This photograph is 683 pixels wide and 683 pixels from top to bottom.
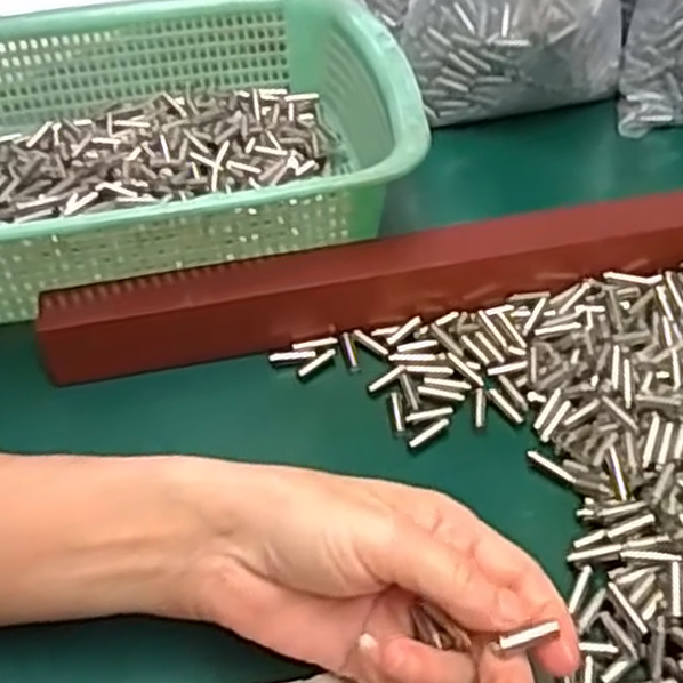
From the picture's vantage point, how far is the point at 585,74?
533mm

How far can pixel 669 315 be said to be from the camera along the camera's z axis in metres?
0.43

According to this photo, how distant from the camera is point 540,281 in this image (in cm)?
44.5

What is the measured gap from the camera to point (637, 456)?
1.212 ft

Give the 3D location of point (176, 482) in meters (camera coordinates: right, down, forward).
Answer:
(-0.056, 0.047, 0.312)

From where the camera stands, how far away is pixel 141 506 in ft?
1.02

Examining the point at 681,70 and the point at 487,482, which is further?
the point at 681,70

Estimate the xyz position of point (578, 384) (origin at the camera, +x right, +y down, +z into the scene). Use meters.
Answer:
(0.104, 0.018, 0.399)

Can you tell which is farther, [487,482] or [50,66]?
[50,66]

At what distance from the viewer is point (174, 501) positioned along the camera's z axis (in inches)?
12.19

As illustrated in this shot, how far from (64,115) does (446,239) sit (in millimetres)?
267

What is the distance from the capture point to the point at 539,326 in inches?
16.79

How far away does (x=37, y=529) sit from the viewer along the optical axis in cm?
31.6

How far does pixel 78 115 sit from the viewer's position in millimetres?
551

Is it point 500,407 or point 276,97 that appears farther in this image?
point 276,97

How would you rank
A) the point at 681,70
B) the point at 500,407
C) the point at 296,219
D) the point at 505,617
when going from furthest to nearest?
1. the point at 681,70
2. the point at 296,219
3. the point at 500,407
4. the point at 505,617

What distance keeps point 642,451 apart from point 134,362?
0.23 metres

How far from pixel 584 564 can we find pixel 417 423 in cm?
9.1

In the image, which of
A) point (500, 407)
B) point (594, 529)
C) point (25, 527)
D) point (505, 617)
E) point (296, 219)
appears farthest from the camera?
point (296, 219)

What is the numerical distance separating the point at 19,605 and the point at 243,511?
8.8cm

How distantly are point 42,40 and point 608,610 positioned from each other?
432 mm

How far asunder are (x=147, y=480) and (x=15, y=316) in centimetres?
14.9

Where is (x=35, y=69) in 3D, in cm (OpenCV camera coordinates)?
(-18.4, -16.4, 53.5)
